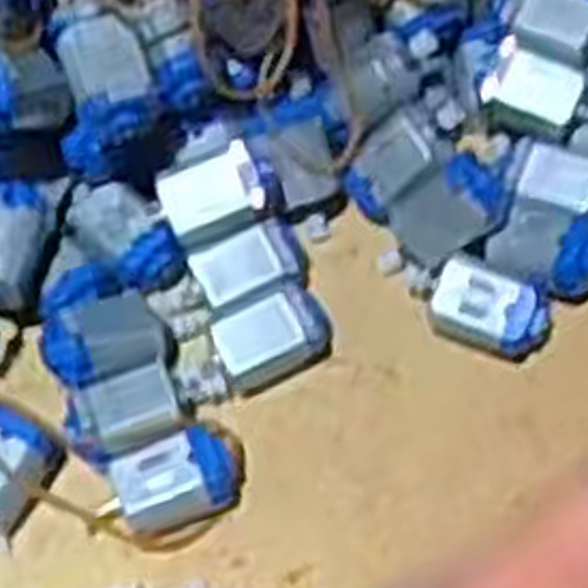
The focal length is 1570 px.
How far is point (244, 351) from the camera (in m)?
0.377
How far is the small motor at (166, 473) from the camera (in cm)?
36.3
